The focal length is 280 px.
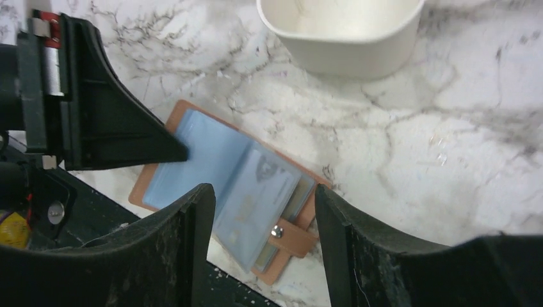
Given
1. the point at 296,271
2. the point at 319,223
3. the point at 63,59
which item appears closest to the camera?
the point at 319,223

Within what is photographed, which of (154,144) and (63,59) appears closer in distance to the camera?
(63,59)

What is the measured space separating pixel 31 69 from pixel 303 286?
246 millimetres

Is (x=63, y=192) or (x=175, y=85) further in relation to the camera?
(x=63, y=192)

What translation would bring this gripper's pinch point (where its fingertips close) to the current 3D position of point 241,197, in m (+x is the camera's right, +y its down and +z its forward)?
(-0.023, 0.020, 0.102)

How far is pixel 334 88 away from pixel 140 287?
0.21 m

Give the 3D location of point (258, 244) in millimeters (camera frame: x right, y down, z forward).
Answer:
(-13, 76, 238)

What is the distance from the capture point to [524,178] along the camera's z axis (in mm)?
186

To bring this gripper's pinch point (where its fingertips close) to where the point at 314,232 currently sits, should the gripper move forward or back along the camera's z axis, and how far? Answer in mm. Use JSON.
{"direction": "forward", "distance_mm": 86}

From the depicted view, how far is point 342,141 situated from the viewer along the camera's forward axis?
0.763 feet

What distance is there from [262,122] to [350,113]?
0.08 metres

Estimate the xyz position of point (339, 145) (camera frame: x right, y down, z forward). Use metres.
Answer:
(0.055, -0.008, 0.233)

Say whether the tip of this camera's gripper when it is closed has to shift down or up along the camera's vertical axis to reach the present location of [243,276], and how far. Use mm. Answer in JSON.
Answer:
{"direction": "down", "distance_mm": 93}

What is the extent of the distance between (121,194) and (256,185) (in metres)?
0.18

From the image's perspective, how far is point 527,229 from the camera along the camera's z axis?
0.601 ft

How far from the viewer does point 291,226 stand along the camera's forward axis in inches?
8.84

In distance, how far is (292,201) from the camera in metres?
0.24

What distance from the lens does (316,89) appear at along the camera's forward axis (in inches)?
9.61

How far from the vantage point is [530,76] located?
18.9cm

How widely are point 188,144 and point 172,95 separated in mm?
86

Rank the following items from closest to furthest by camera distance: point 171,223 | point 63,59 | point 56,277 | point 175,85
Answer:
point 56,277 → point 171,223 → point 63,59 → point 175,85

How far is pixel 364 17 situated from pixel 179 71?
0.19 m

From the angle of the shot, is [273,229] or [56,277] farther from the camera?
[273,229]

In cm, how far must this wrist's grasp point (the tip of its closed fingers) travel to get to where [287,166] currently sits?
9.6

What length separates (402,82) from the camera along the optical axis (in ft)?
0.72

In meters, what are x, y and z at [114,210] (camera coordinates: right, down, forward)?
(-0.185, 0.065, 0.322)

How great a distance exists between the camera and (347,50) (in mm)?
172
